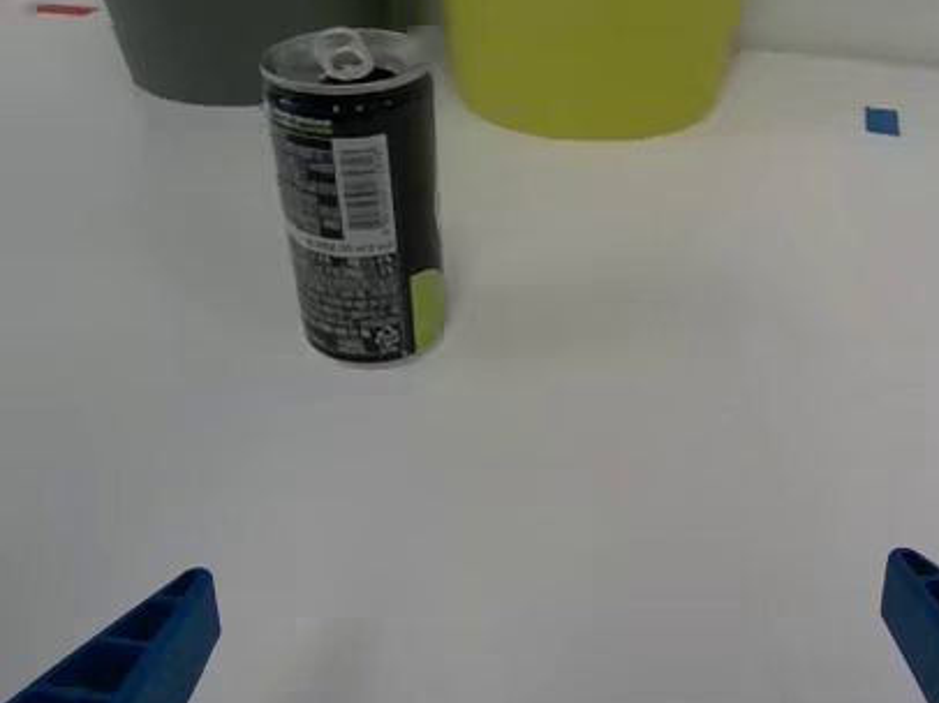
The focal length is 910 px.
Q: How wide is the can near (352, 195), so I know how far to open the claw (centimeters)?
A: I'd estimate 4.9 cm.
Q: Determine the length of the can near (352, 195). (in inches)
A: It measures roughly 4.4 in.
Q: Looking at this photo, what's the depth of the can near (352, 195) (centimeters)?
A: That's 27.7 cm.
